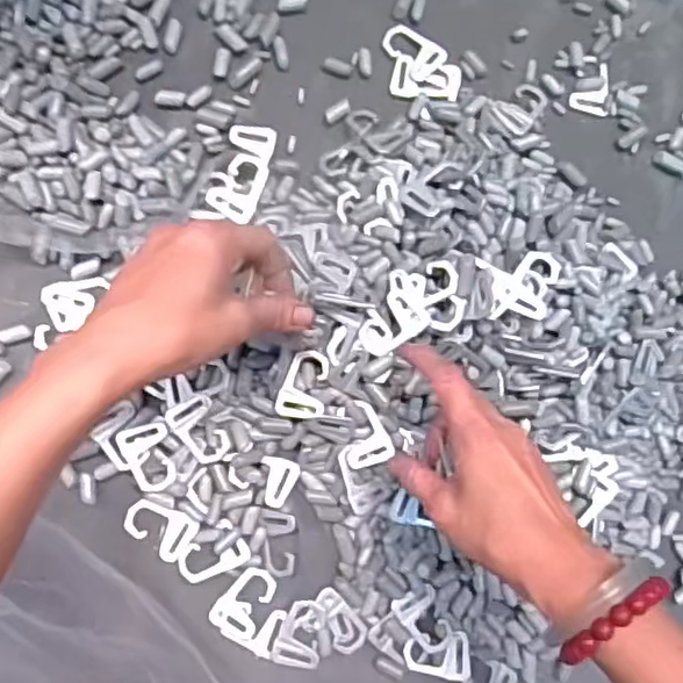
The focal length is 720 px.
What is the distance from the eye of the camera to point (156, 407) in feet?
1.51

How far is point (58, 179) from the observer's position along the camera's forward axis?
44.2 centimetres

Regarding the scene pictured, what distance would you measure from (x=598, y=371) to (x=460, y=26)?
25.8 centimetres

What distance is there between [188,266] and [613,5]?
38.9 cm

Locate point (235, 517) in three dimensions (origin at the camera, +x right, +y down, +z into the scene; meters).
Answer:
(-0.067, 0.111, 0.459)

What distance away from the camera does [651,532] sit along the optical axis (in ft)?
1.65

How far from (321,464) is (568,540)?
0.17 m

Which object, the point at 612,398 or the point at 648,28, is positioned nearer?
the point at 612,398

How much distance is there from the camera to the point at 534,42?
51.5 cm

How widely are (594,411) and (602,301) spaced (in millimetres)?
72

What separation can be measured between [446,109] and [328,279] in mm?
152

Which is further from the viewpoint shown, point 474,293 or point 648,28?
point 648,28

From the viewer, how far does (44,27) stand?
1.492ft

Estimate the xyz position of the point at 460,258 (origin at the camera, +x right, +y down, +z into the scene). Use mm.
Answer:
(72, -50, 439)

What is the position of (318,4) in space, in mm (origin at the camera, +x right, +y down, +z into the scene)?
(-15, -230, 495)

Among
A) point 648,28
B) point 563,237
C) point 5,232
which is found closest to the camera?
point 5,232

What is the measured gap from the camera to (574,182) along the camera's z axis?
0.51 metres

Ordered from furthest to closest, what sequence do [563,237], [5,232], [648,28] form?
[648,28], [563,237], [5,232]

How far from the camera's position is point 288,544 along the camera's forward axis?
0.47 m

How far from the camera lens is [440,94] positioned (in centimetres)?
50.0

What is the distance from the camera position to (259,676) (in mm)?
442

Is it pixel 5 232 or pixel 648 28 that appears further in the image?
pixel 648 28

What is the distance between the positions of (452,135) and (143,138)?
203 millimetres
